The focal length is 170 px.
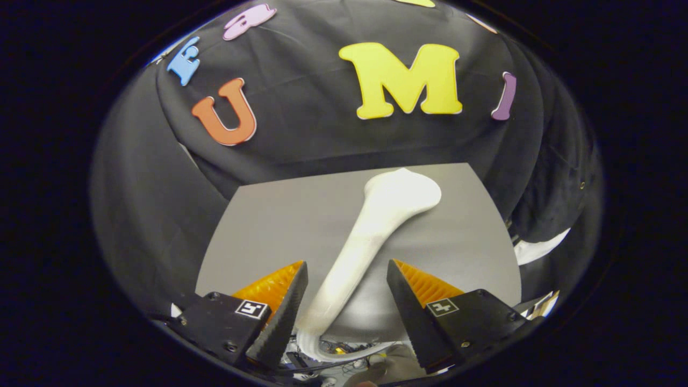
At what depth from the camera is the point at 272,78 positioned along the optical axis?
0.39 m

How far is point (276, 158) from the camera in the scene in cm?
68.6

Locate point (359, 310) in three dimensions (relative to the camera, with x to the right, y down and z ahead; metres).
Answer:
(0.011, 0.143, 0.147)

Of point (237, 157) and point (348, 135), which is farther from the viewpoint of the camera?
point (237, 157)

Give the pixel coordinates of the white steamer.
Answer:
[376, 231]

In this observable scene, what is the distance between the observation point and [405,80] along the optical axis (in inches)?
14.74

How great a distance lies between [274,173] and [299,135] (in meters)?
0.27

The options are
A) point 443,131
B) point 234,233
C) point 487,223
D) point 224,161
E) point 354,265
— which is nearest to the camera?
point 354,265

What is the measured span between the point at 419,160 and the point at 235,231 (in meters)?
0.63

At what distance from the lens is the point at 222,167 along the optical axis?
2.249 feet

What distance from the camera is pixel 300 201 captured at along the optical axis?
0.938ft

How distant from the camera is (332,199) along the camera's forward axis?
27.8 cm

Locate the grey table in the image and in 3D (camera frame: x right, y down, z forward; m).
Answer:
(268, 226), at (-0.130, 0.056, 0.255)

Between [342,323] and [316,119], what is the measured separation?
616 millimetres

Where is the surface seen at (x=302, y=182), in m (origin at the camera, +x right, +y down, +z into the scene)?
(-0.088, -0.029, 0.324)

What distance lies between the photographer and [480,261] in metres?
0.15

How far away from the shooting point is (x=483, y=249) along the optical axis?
163 mm

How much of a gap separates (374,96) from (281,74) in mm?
311

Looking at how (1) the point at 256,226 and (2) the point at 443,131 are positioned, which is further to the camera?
(2) the point at 443,131
